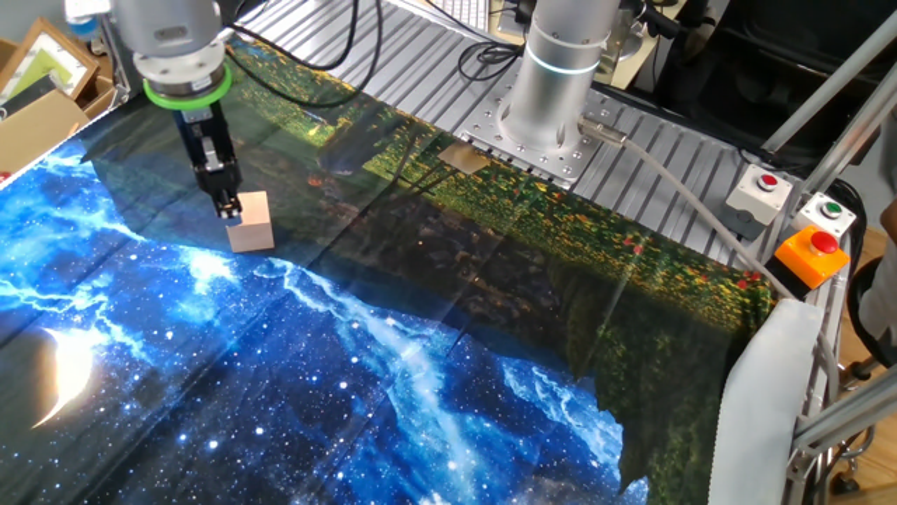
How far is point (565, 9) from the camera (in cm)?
93.9
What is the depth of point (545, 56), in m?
1.010
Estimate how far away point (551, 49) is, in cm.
99.5
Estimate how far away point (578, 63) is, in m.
1.005
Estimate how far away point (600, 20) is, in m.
0.948
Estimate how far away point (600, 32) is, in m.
0.970
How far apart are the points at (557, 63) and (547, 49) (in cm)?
2.7
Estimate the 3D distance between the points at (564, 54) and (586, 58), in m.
0.038
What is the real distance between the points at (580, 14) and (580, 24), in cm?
1.6
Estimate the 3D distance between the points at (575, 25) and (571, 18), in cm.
1.3
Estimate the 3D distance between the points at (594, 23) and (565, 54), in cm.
6.5
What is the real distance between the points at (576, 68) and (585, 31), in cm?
6.6
